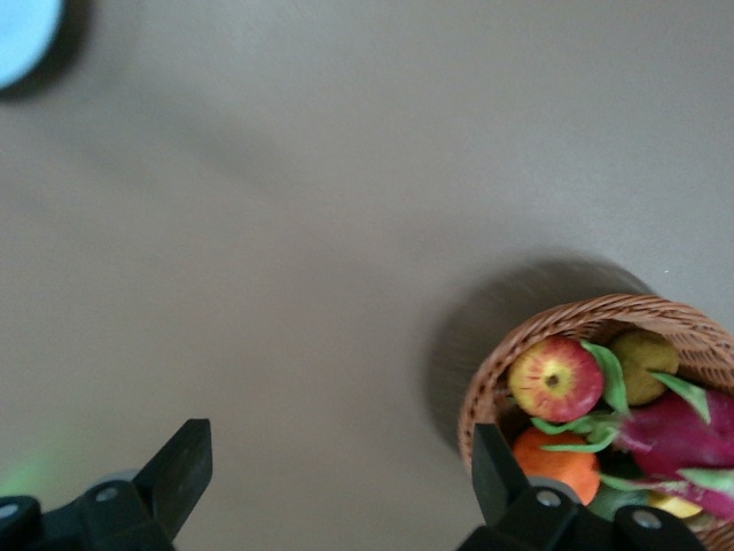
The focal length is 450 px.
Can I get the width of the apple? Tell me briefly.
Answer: The span of the apple from edge to edge is 0.069m.
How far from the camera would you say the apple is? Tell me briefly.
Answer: The camera is separated from the apple by 0.352m.
